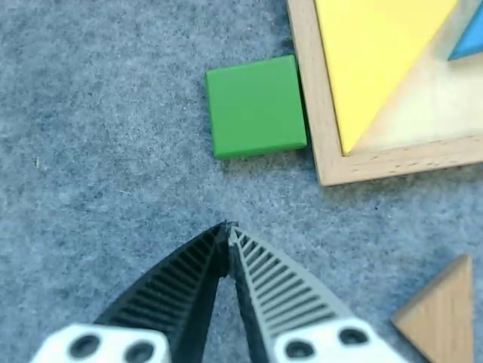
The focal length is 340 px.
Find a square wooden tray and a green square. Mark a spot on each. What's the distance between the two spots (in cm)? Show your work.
Square wooden tray: pixel (321, 128), depth: about 12.1 cm
Green square: pixel (256, 105), depth: about 12.3 cm
Gap in the image plane: about 2.4 cm
Depth gap = 12.3 - 12.1 = 0.2 cm
Distance = sqrt(gap in the image plane^2 + depth gap^2) = sqrt(2.4^2 + 0.2^2) = 2.4 cm
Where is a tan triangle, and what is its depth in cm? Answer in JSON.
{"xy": [441, 317], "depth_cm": 11.3}
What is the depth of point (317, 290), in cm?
8.7
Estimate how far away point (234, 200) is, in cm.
13.1
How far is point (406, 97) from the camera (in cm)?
12.5
